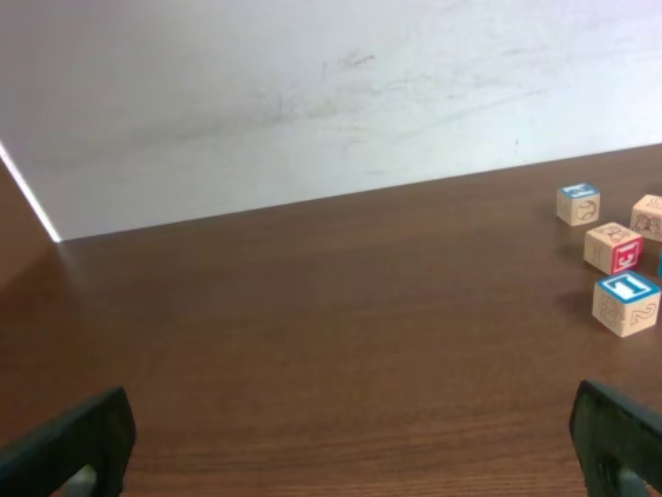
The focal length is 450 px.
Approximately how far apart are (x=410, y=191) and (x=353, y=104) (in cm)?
13.4

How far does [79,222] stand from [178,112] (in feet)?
0.854

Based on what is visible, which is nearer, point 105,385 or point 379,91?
point 105,385

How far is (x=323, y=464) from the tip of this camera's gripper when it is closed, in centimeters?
21.1

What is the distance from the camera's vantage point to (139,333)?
0.456 m

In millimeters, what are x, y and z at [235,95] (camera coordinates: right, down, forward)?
(-122, -196, 583)

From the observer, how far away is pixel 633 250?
35.2 cm

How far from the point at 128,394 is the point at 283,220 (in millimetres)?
299

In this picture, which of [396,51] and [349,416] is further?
[396,51]

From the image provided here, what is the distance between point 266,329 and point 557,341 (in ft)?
0.798

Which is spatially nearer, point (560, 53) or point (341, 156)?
point (560, 53)

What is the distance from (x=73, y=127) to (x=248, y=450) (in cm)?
53.7

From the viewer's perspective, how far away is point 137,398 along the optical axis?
373 millimetres

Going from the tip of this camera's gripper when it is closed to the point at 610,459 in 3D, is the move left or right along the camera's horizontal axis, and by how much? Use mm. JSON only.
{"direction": "right", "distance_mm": 47}

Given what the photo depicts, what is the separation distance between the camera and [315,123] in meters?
0.589

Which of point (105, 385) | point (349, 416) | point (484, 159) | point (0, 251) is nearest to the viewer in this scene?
point (349, 416)

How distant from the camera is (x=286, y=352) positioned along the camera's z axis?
37.9cm

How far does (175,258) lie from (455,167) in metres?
0.388

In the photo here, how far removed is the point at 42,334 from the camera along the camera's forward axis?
50.0cm

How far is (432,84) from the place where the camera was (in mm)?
546

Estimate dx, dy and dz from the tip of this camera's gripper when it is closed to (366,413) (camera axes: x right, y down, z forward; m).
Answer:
(0.020, 0.079, 0.210)

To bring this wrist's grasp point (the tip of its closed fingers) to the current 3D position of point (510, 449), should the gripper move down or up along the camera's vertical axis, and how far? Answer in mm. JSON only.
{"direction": "down", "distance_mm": 84}

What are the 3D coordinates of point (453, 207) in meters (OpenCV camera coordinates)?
(0.147, -0.049, 0.530)

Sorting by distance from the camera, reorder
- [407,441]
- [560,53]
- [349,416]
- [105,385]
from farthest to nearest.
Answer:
[560,53]
[105,385]
[349,416]
[407,441]

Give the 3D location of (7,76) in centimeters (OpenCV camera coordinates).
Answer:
(-42.2, -22.5, 60.6)

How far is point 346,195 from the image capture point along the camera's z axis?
0.636 meters

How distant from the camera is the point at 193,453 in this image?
12.29 inches
